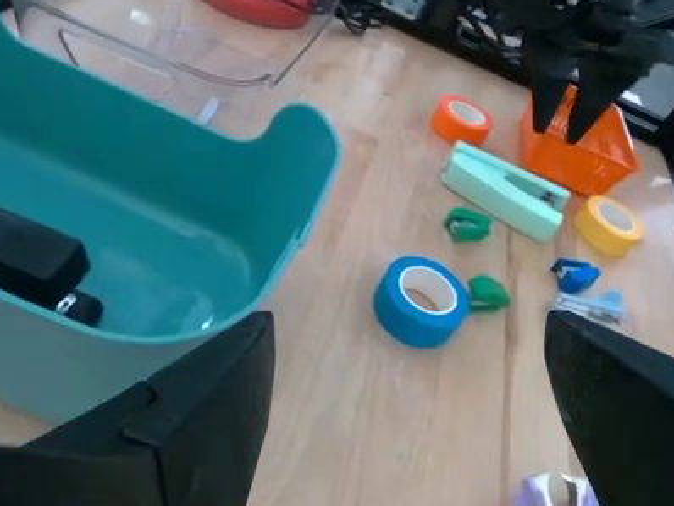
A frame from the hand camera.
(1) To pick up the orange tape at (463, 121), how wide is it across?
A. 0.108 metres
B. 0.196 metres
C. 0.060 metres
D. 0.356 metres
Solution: C
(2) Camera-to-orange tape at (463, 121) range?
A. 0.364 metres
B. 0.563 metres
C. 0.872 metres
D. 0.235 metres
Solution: B
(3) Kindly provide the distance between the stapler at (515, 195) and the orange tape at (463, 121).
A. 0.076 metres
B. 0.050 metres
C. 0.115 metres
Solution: C
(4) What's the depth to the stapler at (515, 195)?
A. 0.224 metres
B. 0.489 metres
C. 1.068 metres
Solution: B
